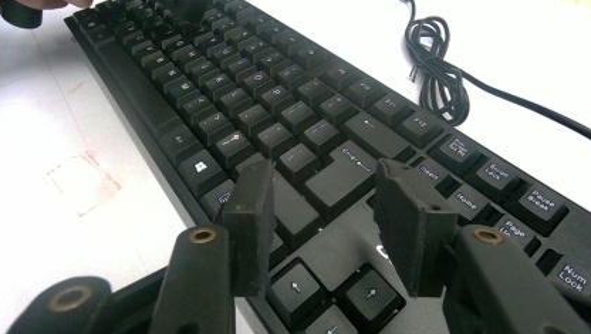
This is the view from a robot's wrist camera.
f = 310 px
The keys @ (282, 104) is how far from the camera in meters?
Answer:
0.170 meters
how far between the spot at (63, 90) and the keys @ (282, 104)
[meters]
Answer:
0.169 meters
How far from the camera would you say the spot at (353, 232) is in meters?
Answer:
0.126 meters
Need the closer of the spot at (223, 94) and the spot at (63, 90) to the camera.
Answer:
the spot at (223, 94)
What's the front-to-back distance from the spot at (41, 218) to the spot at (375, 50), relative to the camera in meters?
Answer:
0.079 meters
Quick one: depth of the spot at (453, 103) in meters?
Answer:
0.170 meters
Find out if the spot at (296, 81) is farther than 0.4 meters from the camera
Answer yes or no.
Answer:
no
